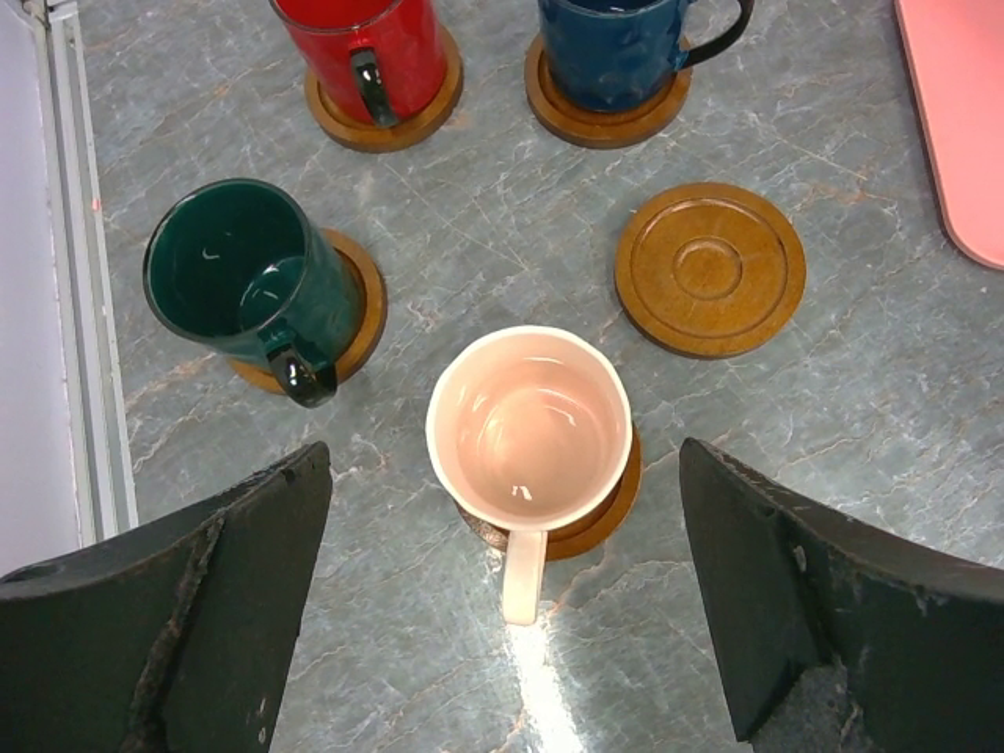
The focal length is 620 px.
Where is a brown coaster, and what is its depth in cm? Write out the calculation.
Position in the image: (709, 265)
Endpoints: (615, 270), (805, 270)
Span in pixels = 805 − 615 = 190 px
Physical span ≈ 10.9 cm
Distance = focal length × physical span / span in pixels = 620 × 10.9 / 190 = 35.6 cm
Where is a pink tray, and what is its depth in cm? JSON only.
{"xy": [953, 38], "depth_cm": 38.4}
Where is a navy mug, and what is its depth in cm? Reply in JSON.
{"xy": [615, 54], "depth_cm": 33.9}
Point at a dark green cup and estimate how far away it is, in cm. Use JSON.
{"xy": [245, 278], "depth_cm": 37.4}
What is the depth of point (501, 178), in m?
0.402
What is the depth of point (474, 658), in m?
0.333
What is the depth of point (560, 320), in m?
0.374
